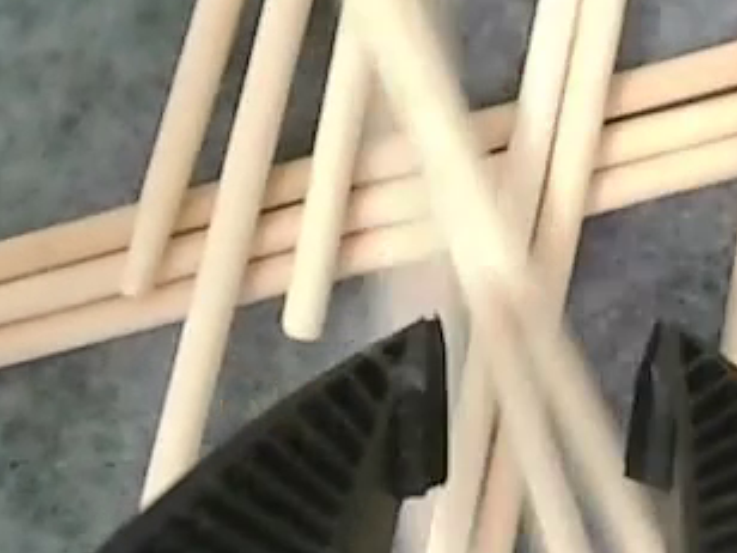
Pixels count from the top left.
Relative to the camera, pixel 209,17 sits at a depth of 14.6 cm.
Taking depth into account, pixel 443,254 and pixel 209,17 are 4.5 cm apart.
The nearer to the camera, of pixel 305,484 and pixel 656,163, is pixel 305,484.
